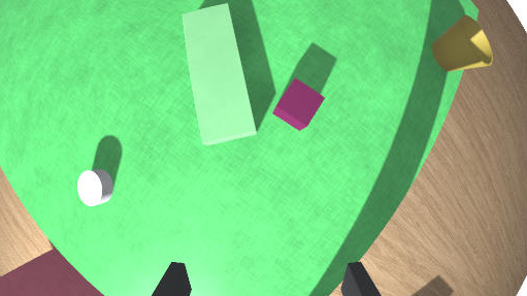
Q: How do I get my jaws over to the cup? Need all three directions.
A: 251 mm right, 165 mm up and 160 mm forward.
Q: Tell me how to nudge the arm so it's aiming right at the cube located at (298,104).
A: 29 mm right and 62 mm up.
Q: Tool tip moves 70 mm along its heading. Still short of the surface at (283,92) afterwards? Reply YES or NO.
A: YES.
